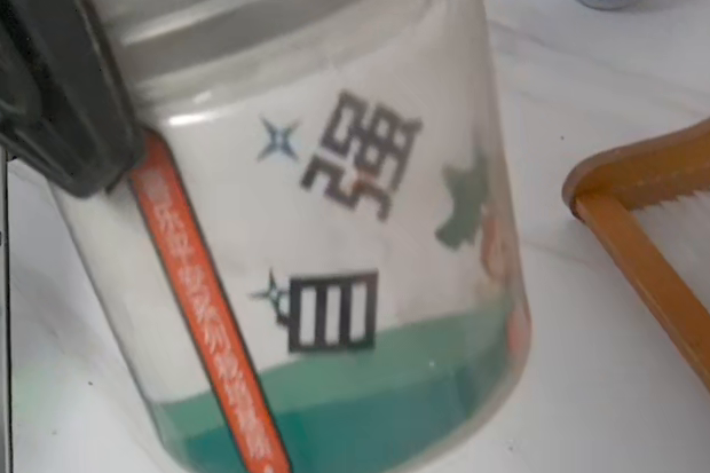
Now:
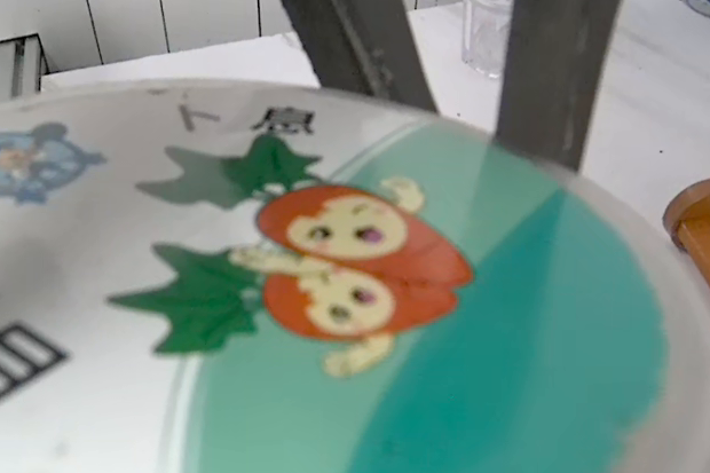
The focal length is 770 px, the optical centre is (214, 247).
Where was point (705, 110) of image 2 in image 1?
[599, 93]
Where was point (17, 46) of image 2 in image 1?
out of view
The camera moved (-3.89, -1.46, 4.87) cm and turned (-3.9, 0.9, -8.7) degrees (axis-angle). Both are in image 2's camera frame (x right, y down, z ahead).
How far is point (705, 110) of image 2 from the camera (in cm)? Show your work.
Same point in image 1: (599, 93)
Lens distortion: small, but non-square pixels can throw off triangulation
Depth by eye ~ 50.5 cm
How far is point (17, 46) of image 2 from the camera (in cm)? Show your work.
Same point in image 1: out of view, so can't triangulate
Depth by eye ~ 66.0 cm
